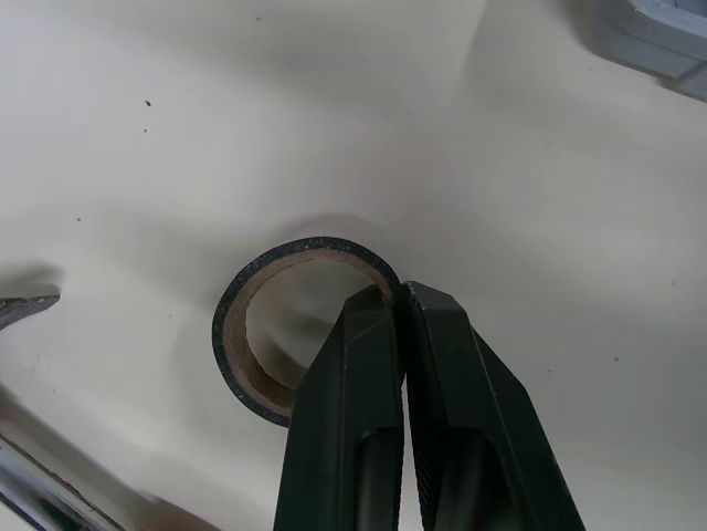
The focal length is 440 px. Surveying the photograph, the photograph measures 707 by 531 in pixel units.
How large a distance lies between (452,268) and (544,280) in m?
0.02

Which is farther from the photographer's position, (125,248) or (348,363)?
(125,248)

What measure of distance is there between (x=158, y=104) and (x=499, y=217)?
0.09 m

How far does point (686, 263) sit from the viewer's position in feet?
0.32

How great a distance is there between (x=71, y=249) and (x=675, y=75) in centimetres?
14.6

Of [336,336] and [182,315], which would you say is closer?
[336,336]

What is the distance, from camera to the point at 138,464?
103mm

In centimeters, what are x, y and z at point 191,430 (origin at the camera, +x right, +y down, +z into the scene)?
(-3.9, 3.9, 10.2)

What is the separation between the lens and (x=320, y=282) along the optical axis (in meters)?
0.10

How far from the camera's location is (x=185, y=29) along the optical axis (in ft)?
0.35

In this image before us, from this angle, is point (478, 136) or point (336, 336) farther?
point (478, 136)

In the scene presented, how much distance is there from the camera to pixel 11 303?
0.348ft

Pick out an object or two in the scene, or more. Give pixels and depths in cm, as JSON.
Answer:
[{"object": "tape roll", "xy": [229, 344], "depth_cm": 9.2}]

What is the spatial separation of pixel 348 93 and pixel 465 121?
0.03 metres

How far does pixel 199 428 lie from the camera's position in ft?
0.33

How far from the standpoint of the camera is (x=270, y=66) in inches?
4.09

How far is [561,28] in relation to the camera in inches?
3.84

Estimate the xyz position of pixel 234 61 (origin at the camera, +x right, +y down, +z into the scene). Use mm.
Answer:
(-29, -49, 105)
